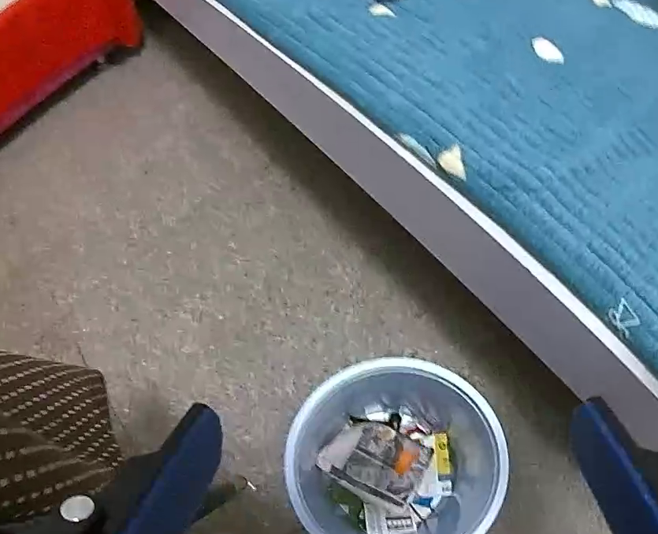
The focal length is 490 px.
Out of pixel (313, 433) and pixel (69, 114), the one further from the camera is pixel (69, 114).
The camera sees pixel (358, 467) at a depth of 648 mm.
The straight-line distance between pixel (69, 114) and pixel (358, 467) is 1129 mm.
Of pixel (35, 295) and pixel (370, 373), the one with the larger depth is pixel (35, 295).
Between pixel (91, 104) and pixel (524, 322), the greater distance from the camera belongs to pixel (91, 104).
